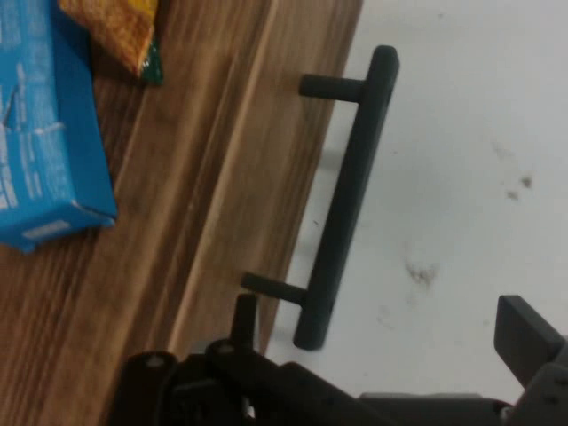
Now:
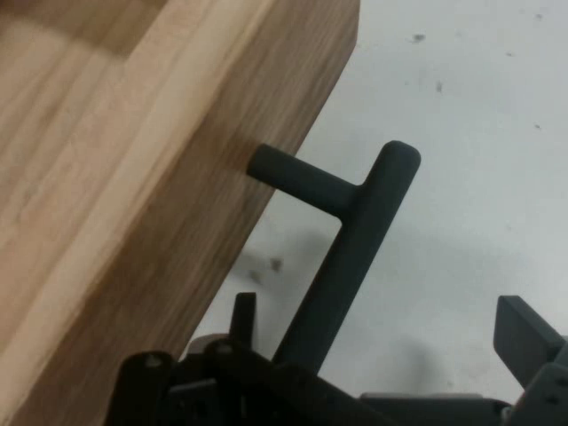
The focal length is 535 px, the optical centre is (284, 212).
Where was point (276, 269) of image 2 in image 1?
[529, 186]
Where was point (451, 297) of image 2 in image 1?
out of view
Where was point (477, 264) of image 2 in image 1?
out of view
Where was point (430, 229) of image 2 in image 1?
out of view
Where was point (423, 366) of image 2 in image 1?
out of view
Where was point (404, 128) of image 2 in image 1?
out of view
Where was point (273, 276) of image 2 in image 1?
[529, 192]
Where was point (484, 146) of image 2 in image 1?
out of view
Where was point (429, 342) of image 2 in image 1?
out of view
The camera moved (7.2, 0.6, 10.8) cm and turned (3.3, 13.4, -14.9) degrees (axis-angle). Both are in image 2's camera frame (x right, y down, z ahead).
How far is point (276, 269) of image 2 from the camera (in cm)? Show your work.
Match in image 1: (529, 186)
Lens distortion: small
Corrected for the turn = (529, 186) rotated by (-3.3, -13.4, 14.9) degrees = (386, 261)
Parallax in x = 386 - 276 = 110 px
Pixels from centre = 386 - 284 = 102 px
Depth = (focal length · move right - pixels from centre · move ahead) / parallax = (535 · 7.2 - 102 · 10.8) / 110 = (3852 - 1101.6) / 110 = 2750.4 / 110 = 25.0 cm
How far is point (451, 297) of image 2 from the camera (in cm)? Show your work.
Match in image 1: out of view, so can't triangulate
Depth ≈ 24.4 cm
